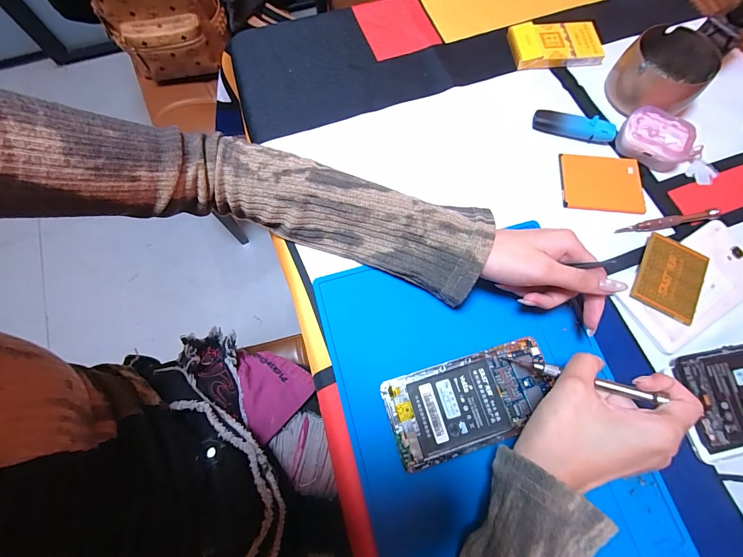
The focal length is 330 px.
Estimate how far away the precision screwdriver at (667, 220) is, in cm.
32.5
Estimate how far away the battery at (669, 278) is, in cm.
30.4
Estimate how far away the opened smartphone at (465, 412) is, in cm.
27.2
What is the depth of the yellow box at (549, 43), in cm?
39.2
